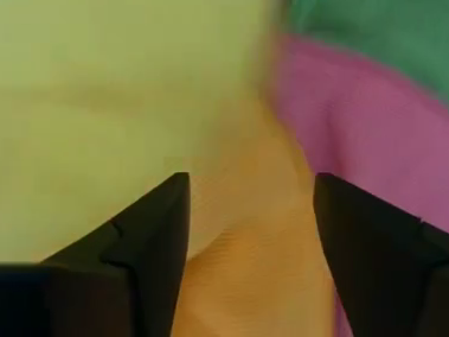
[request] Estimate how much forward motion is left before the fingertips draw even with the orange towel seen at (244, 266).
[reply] 3 centimetres
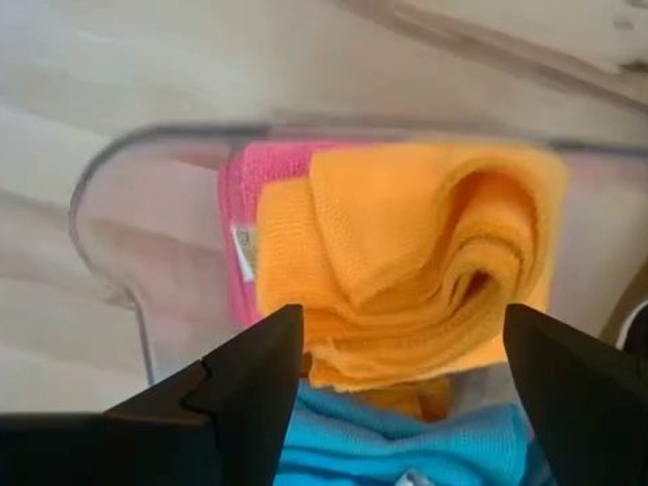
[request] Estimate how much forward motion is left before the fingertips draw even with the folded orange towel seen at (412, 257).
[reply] 7 centimetres
